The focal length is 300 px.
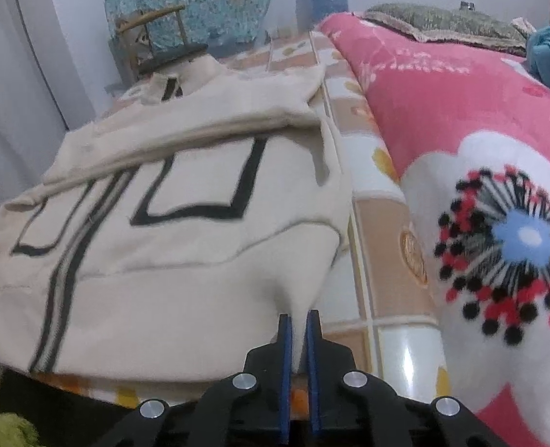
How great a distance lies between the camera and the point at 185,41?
5.222 ft

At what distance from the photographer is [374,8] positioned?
0.637 meters

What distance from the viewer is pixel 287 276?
16.1 centimetres

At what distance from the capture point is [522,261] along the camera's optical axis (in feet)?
0.406

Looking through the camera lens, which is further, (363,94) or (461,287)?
(363,94)

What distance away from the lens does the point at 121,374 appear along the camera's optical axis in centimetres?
15.7

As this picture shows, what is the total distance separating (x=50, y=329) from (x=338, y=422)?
10.24 inches

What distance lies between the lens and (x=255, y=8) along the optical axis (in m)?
1.694

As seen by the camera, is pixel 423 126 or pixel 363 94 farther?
pixel 363 94

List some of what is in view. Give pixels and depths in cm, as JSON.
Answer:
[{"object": "pink flowered blanket", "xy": [519, 230], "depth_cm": 13.6}]

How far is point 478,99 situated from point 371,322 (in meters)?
0.288

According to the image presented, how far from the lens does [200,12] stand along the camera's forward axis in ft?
5.537

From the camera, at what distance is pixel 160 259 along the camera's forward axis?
21.6 centimetres

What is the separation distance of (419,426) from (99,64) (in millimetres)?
2308

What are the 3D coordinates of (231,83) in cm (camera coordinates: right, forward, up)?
(-7.3, 44.4, 22.7)

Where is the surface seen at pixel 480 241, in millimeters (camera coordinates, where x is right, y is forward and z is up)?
(125, 152, -9)

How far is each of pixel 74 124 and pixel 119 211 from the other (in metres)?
1.951

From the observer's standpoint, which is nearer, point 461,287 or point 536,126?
point 461,287
